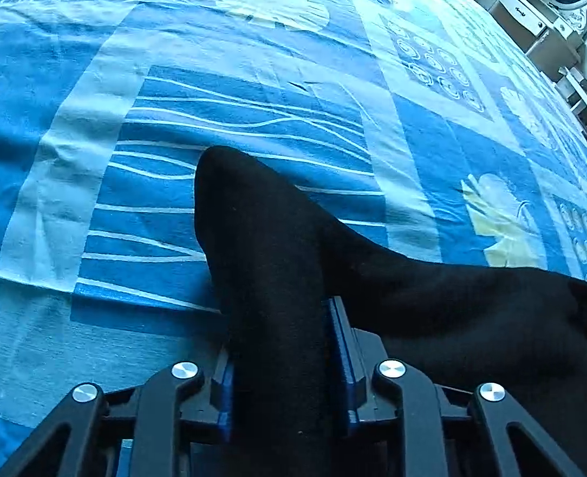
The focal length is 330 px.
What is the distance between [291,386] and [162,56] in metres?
0.204

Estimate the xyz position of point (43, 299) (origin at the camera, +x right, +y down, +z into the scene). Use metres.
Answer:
(-0.096, 0.025, 0.101)

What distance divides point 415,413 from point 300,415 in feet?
0.111

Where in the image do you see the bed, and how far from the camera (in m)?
(35, 318), 0.096 m

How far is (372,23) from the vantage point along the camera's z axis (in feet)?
1.102

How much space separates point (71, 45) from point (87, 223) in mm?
143

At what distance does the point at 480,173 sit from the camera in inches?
10.18

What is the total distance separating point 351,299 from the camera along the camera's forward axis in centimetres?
13.6

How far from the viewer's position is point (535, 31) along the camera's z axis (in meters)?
1.458

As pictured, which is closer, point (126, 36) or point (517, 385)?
point (517, 385)

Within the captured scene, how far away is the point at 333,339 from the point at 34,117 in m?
0.179

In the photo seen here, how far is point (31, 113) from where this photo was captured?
12.9cm

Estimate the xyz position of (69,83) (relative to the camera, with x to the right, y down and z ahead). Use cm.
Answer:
(-13.0, -8.9, 14.6)

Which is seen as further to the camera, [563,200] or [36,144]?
[563,200]

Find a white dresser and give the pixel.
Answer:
(522, 15)

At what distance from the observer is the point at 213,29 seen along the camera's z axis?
214 millimetres

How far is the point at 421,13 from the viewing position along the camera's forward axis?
472 mm

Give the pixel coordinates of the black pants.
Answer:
(284,307)

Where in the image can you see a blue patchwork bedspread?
[235, 53]

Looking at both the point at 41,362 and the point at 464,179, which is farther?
the point at 464,179

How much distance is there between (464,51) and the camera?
0.455 m
